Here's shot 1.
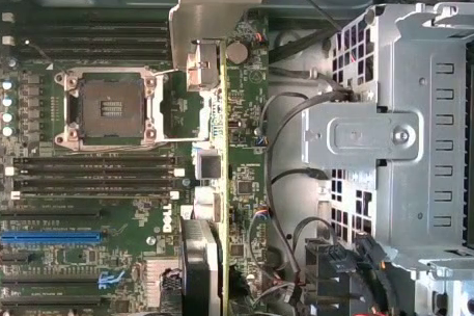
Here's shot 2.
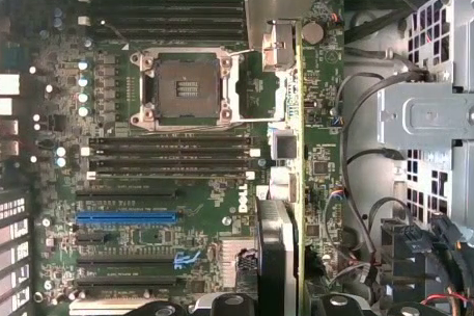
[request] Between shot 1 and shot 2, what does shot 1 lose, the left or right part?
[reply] left
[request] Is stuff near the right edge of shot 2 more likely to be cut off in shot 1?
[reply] no
